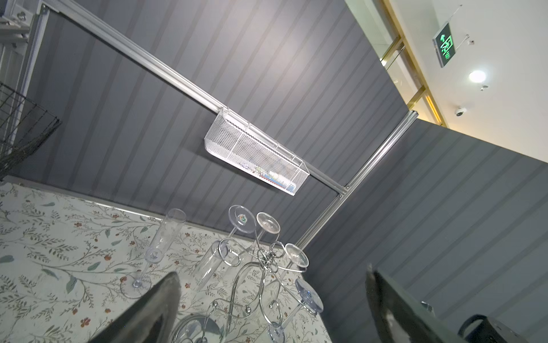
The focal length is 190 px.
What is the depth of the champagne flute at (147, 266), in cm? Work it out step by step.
Physical span: about 26.0 cm
Endpoints: (128, 297), (183, 212)
Apparent span = sqrt((183 - 128)^2 + (297 - 212)^2) = 101 px
Distance = focal length * physical span / apparent span = 190 * 26.0 / 101 = 48.9 cm
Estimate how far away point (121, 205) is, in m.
0.67
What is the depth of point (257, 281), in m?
0.79
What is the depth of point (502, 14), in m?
1.45
